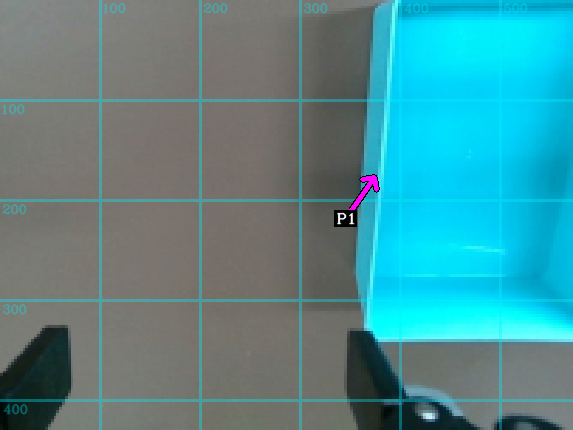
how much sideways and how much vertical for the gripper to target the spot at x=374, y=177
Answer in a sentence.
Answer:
The lateral and vertical move bringing the gripper in line with the spot at x=374, y=177 is 12.8 centimetres to the right and 2.1 centimetres up.
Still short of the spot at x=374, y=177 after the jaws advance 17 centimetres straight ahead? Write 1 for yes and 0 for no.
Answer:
1
